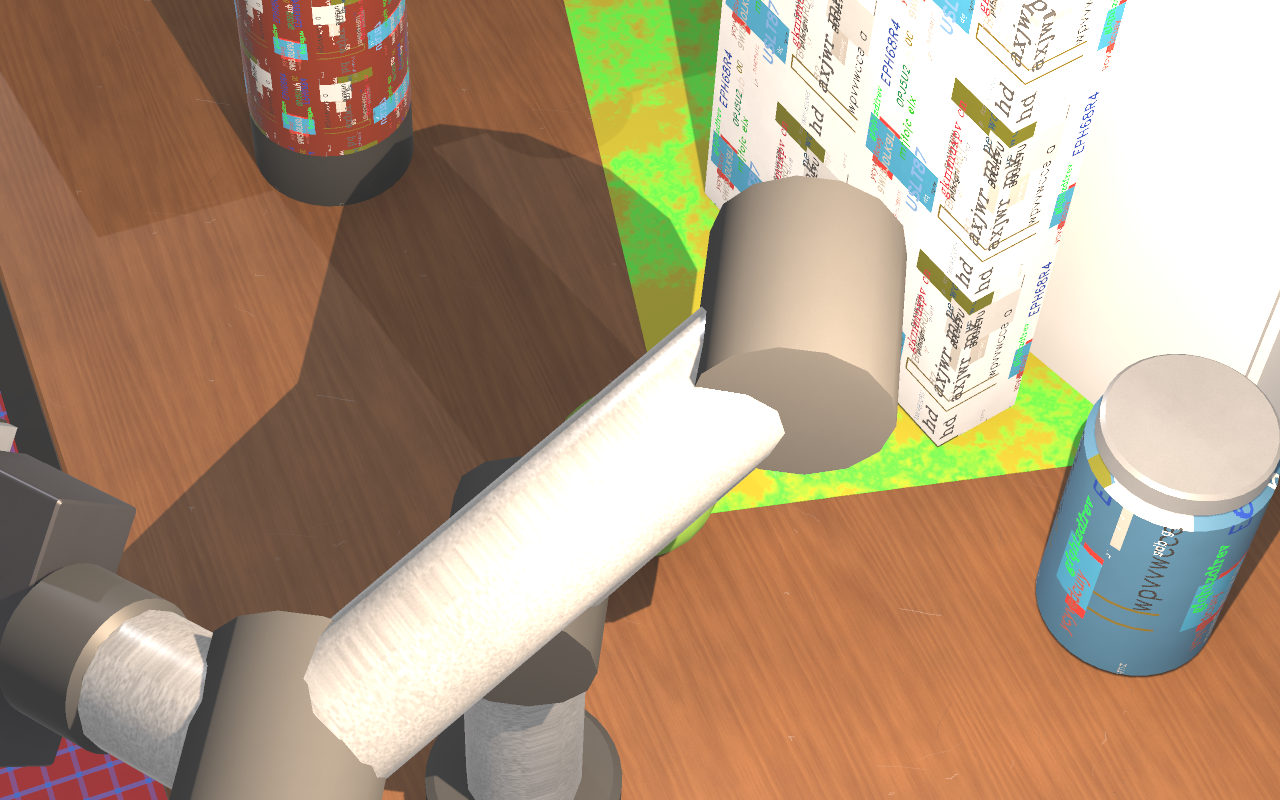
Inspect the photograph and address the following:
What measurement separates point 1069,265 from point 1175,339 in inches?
2.69

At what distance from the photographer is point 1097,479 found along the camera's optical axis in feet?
3.387

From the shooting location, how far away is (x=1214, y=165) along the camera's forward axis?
41.40 inches

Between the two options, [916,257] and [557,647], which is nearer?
[557,647]

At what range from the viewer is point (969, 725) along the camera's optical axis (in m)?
1.103

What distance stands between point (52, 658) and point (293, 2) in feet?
1.559

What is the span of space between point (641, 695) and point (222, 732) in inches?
15.58

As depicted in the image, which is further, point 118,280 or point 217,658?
point 118,280

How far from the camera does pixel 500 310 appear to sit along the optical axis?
124.3 centimetres

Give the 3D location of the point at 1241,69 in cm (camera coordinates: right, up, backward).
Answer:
(25.8, 14.2, -100.6)

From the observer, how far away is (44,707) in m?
0.786

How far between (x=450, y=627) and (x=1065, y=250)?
0.529m

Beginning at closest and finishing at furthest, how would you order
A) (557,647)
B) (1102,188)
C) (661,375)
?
1. (661,375)
2. (557,647)
3. (1102,188)

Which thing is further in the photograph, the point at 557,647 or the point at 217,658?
the point at 557,647

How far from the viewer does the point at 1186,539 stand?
3.356ft

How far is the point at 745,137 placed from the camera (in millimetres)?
1226

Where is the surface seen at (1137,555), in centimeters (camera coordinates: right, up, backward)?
(22.1, -6.9, -104.1)

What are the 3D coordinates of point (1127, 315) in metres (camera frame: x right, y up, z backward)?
(0.240, 0.042, -1.158)

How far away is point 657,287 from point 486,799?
342 millimetres

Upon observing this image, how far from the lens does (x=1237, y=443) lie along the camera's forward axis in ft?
3.354

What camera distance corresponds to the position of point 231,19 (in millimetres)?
1365

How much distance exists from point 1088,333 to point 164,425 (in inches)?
18.51

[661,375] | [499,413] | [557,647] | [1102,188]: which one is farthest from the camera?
[499,413]
